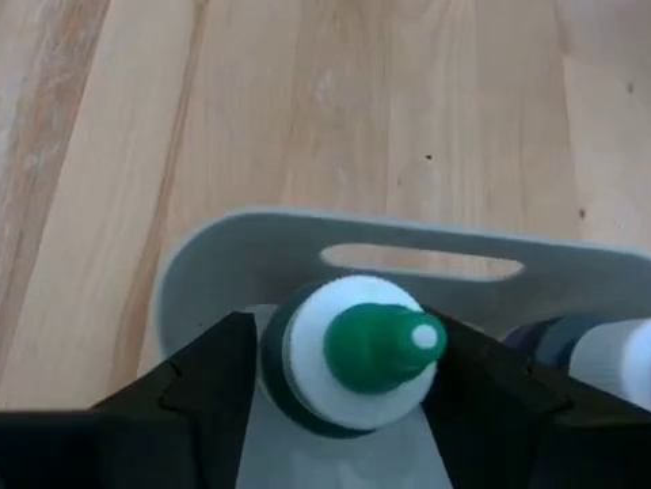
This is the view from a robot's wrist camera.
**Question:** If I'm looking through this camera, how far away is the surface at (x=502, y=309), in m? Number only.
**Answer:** 0.148

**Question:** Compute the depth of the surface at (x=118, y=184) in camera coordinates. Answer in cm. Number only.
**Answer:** 17.9

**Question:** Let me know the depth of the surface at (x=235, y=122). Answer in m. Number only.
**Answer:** 0.197

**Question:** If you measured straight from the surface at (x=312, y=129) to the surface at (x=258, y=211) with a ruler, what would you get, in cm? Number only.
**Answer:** 11.2

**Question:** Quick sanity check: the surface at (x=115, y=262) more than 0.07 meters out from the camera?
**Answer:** yep

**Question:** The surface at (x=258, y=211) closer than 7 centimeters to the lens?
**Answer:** nope

